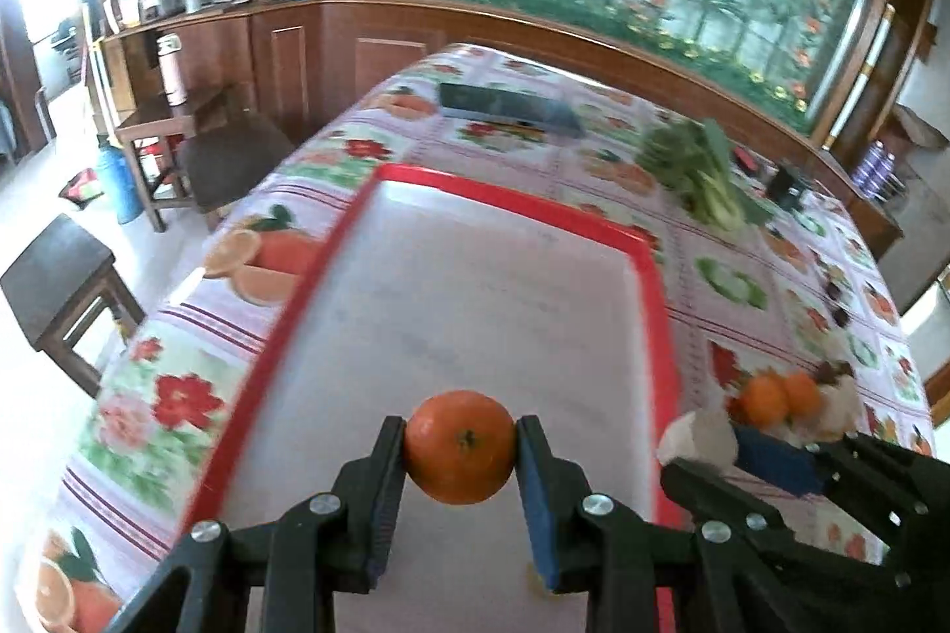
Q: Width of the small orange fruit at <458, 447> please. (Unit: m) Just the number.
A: 0.031
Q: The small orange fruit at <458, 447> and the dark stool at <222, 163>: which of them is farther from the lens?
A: dark stool
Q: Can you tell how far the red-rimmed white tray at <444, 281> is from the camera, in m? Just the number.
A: 0.244
